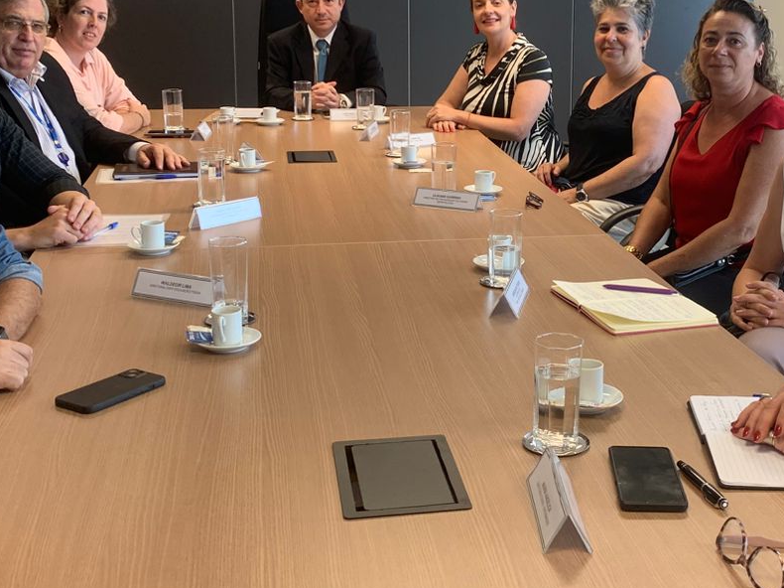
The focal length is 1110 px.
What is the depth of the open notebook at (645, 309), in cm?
228.5
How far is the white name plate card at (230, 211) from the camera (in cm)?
306.6
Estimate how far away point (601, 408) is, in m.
1.755
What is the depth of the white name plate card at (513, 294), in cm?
227.1
